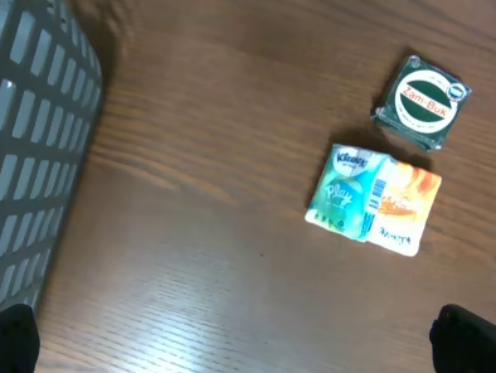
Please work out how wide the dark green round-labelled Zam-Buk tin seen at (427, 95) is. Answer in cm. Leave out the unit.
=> 6.3
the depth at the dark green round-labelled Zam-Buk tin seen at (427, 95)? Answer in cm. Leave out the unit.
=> 35.9
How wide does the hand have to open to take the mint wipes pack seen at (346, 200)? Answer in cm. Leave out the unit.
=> 5.3
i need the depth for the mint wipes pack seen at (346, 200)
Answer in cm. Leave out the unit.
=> 34.0
